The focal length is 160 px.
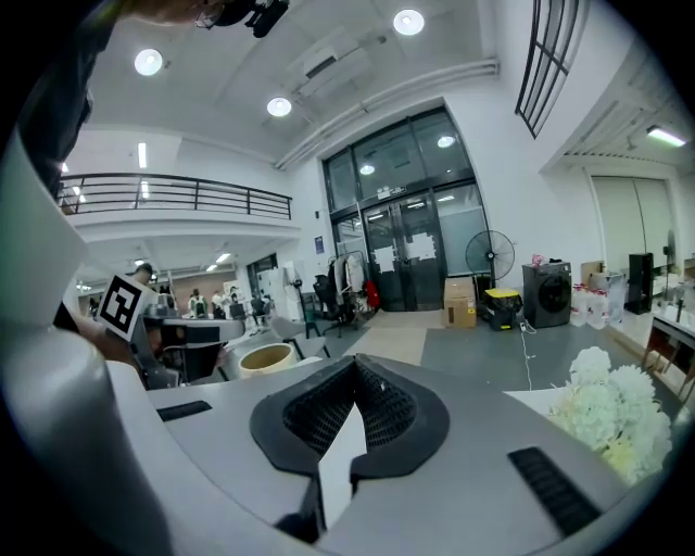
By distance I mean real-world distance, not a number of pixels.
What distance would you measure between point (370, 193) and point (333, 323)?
10.233 feet

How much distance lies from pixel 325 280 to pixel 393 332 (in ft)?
4.78

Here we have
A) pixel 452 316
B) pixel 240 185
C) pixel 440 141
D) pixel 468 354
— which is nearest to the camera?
pixel 468 354

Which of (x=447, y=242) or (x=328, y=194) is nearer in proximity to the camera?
(x=447, y=242)

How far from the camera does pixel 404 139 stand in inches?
119.94

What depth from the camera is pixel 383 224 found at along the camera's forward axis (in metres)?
3.56

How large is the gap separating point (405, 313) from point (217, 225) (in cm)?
439.9

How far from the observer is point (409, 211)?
321.5 cm

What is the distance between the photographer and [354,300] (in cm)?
345.2

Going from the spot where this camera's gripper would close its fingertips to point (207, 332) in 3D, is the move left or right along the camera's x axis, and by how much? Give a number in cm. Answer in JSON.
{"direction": "left", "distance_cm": 16.9}

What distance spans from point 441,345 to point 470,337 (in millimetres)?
460

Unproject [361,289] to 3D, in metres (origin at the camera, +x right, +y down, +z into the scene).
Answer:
(0.096, 0.261, 3.555)

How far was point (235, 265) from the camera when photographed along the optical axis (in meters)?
5.25

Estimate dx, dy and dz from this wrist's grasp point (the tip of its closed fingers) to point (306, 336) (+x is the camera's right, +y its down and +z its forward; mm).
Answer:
(-582, 640, 1728)

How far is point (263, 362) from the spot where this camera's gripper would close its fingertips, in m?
0.57

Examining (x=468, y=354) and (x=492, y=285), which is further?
(x=492, y=285)

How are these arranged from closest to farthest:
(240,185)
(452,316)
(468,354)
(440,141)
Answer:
(468,354) → (452,316) → (440,141) → (240,185)

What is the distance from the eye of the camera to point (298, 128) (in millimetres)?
3723

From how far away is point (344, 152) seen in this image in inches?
153.24

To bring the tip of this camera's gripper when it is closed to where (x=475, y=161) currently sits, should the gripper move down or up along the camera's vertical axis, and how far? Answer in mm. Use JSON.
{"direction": "up", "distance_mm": 2137}

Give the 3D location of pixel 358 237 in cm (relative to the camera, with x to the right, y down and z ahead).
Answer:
(5.5, -98.8, 397.0)

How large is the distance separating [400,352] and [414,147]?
13.307 ft

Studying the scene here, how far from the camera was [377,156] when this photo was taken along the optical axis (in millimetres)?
3442

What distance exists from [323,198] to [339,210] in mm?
593

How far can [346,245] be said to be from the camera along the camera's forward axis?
162.68 inches

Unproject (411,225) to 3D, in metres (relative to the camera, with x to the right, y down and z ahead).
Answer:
(1.133, -1.089, 3.256)
